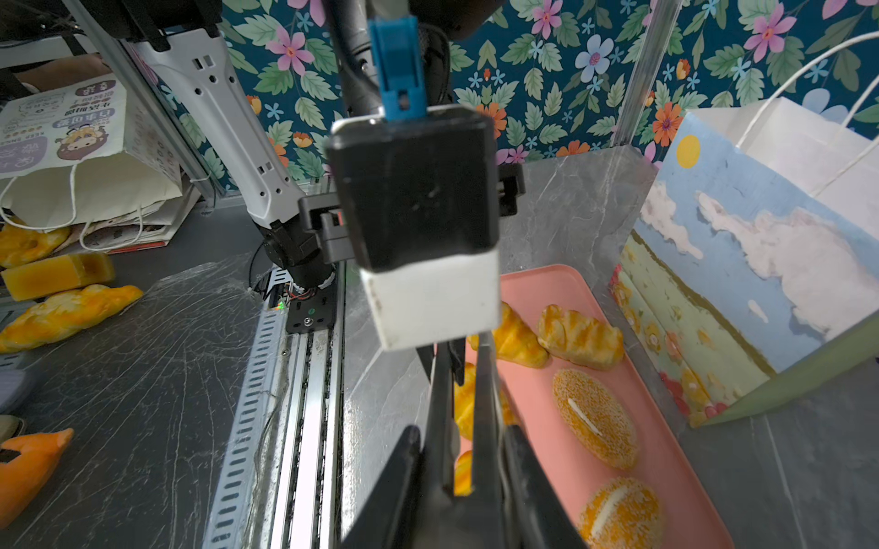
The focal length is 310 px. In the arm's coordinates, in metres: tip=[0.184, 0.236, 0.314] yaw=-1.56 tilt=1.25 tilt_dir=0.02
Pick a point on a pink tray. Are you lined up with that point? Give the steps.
Pink tray: at (578, 473)
Where the gripper would land if lowered straight down: (456, 440)
Error right in the image: about 0.130 m
Error up in the image: about 0.054 m (as if seen from straight overhead; perspective puts the point's pixel below the landing spot)
Image right, in the arm's axes = (cos(yaw), sin(yaw)) = (cos(-1.56), sin(-1.56)) = (0.011, -1.000)
Image up, in the arm's axes = (-sin(yaw), cos(yaw)) = (1.000, 0.011)
Move = error right * image right + error up * image up = 0.130 * (0.011, -1.000) + 0.054 * (1.000, 0.011) = (0.055, -0.129) m
New position = tip + move = (0.184, 0.236) + (0.055, -0.129) = (0.239, 0.107) m
Distance to move = sqrt(0.055^2 + (-0.129)^2) = 0.140 m
Lined up (within 0.02 m)? 0.140 >= 0.02, so no
